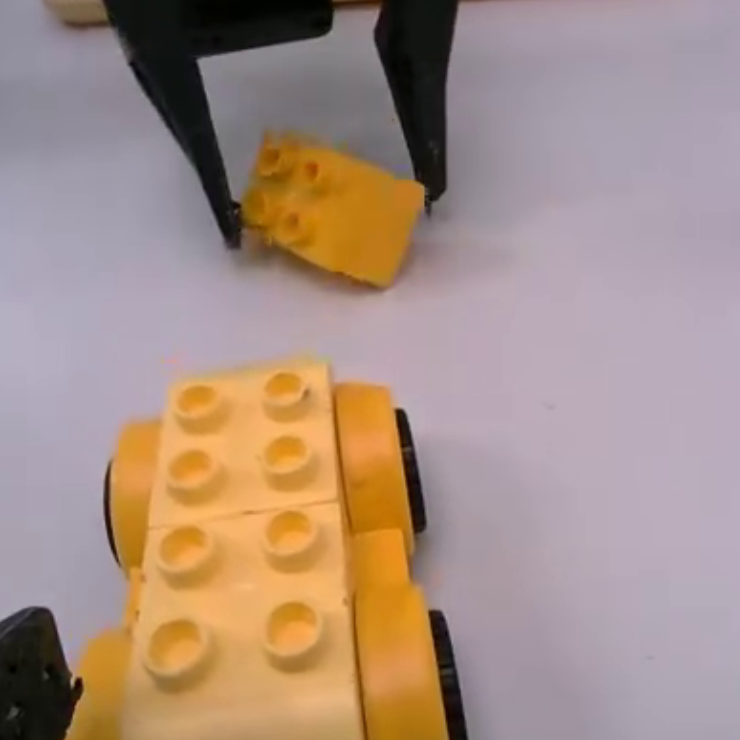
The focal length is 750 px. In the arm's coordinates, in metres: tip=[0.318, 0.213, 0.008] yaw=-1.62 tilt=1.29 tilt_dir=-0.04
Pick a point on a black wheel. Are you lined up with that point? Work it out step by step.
Black wheel: pixel (448, 670)
Going straight down, the gripper lands at: (436, 707)
Offset right in the image ~ 0.002 m
Offset up in the image ~ 0.008 m
Image right, in the arm's axes = (cos(yaw), sin(yaw)) = (cos(-1.62), sin(-1.62)) = (-0.049, -0.999)
Image up, in the arm's axes = (-sin(yaw), cos(yaw)) = (0.999, -0.049)
Move = offset right * image right + offset up * image up = 0.002 * (-0.049, -0.999) + 0.008 * (0.999, -0.049) = (0.008, -0.002) m
Goal = tip + move = (0.318, 0.213) + (0.008, -0.002) = (0.326, 0.211) m
Length of the move = sqrt(0.008**2 + (-0.002)**2) = 0.008 m
Lined up (within 0.02 m)? 0.008 < 0.02, so yes
